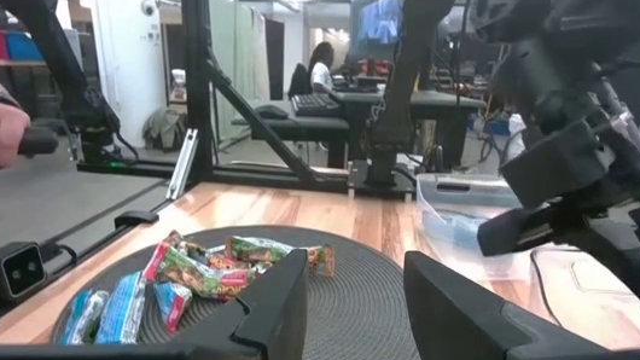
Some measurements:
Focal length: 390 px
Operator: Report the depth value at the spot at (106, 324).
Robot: Depth: 33.6 cm.
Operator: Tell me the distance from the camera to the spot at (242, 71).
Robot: The spot at (242, 71) sits about 399.4 cm away.
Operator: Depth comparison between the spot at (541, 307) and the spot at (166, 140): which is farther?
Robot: Looks like the spot at (166, 140).
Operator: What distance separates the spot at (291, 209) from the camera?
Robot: It's roughly 68.2 cm from the lens.
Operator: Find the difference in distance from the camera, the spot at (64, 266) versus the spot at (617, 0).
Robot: My estimate is 23.2 cm.
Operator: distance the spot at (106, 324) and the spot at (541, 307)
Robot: Best guess: 44.4 cm.
